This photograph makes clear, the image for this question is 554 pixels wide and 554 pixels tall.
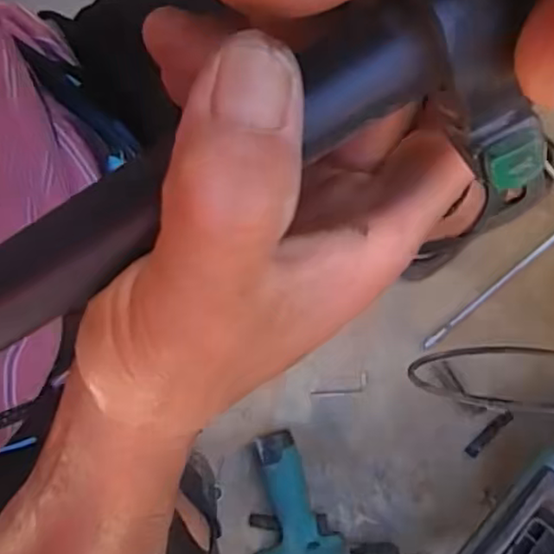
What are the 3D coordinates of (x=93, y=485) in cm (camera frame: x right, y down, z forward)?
(-5.4, 6.2, 19.2)

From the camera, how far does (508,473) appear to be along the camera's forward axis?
805 millimetres

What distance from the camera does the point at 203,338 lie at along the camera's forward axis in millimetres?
133

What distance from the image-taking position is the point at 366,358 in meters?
0.863

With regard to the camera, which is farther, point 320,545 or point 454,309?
point 454,309

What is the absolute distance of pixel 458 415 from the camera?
0.826 meters

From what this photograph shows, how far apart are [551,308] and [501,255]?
0.351 ft

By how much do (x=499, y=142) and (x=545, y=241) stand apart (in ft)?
2.566

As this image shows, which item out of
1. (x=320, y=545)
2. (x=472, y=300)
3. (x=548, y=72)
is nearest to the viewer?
(x=548, y=72)

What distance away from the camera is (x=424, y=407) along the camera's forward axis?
83.3 centimetres

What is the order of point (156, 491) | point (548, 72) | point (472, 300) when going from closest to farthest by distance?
point (548, 72) < point (156, 491) < point (472, 300)

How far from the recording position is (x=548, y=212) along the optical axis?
864 mm

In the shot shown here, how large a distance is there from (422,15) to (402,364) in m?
0.757

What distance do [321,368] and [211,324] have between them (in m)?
0.749

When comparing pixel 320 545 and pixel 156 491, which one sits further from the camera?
pixel 320 545

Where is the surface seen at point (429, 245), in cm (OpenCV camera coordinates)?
(20.0, -4.1, 84.0)

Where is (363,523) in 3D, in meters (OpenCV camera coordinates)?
(0.112, 0.318, 0.818)

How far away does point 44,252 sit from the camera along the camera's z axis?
0.493 feet

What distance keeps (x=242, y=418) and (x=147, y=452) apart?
2.273ft

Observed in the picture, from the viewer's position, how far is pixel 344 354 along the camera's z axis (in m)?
0.870

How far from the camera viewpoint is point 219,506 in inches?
32.20

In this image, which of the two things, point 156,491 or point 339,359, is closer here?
point 156,491

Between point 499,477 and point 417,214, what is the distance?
739mm
